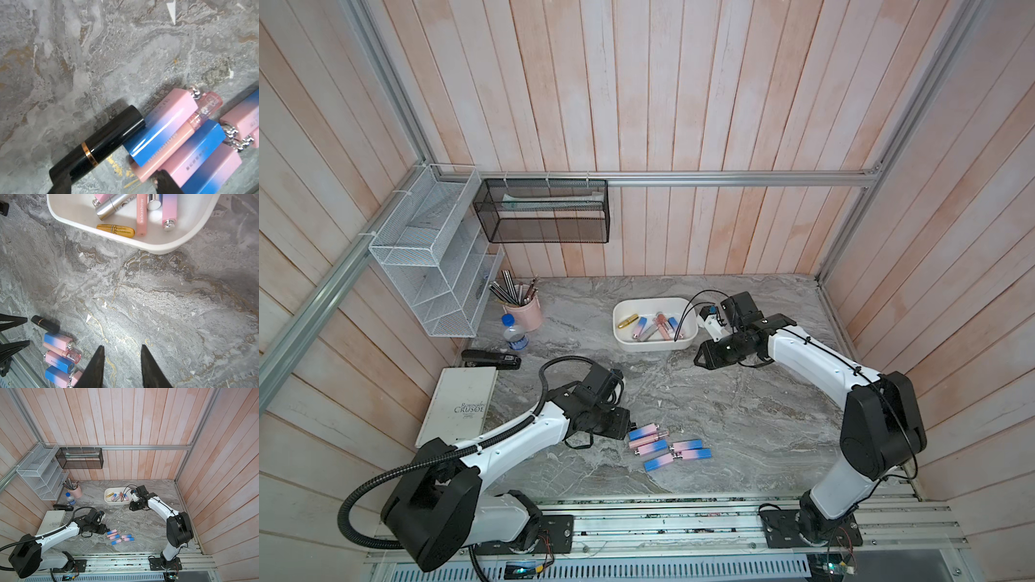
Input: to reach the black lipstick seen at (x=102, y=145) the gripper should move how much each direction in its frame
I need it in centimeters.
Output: Left by 0.8 centimetres, then up by 0.1 centimetres, then forward by 2.2 centimetres
